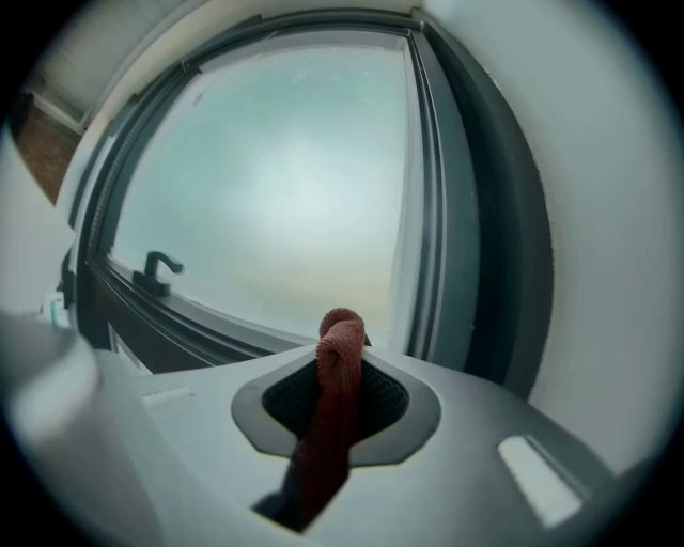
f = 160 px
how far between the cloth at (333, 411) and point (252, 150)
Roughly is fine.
roughly 13 in
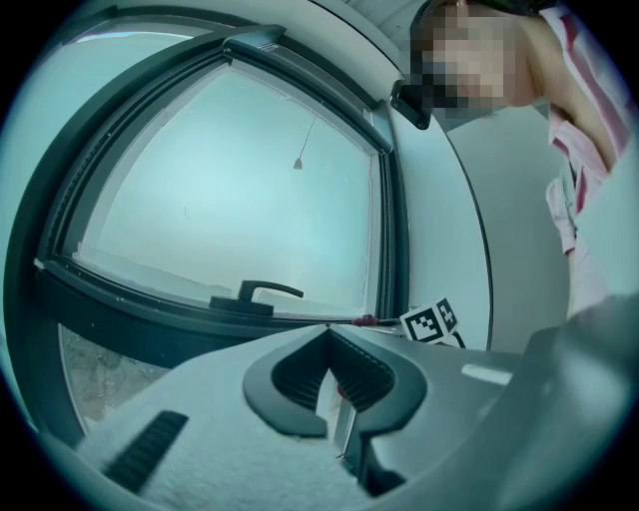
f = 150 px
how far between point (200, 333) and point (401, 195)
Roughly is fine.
roughly 29 in
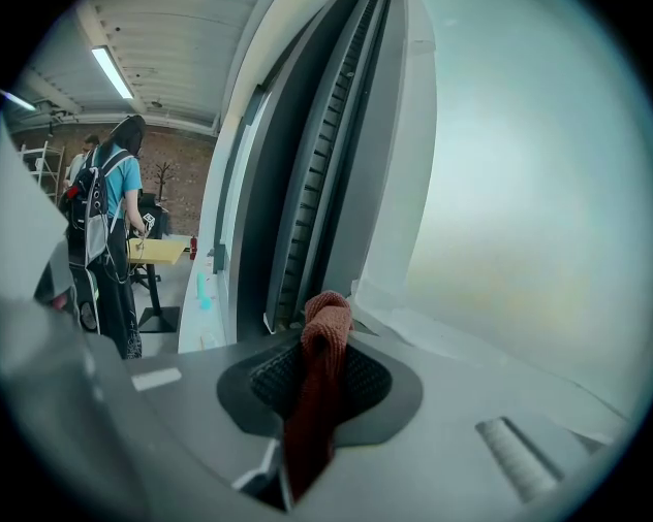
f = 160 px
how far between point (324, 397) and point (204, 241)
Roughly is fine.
roughly 106 in
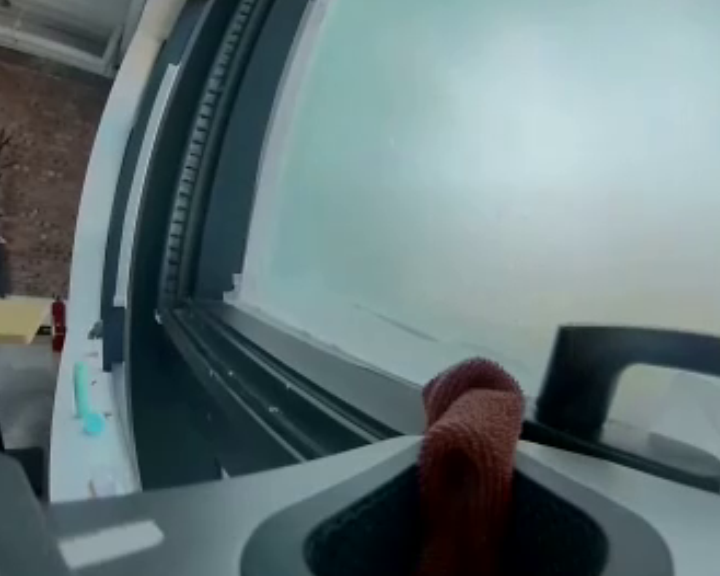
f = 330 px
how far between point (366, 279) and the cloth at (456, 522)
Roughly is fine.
roughly 7 in
